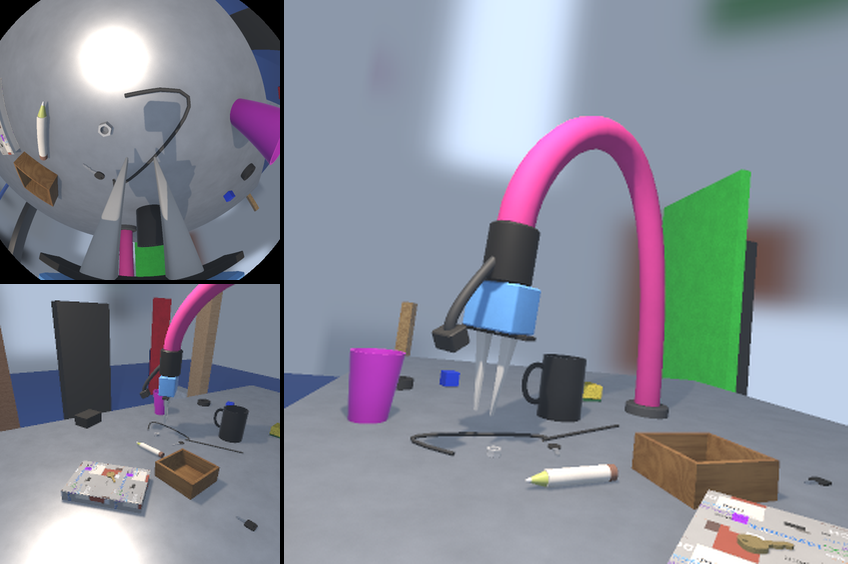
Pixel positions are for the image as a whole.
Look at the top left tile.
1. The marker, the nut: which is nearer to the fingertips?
The nut.
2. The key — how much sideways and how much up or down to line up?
0.08 meters left and 0.06 meters down.
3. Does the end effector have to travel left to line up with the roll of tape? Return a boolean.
False
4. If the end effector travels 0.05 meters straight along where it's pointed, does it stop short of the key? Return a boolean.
False
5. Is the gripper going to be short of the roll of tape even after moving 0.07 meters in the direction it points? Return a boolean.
False
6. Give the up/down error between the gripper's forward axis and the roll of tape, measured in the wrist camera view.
0.11 meters down.
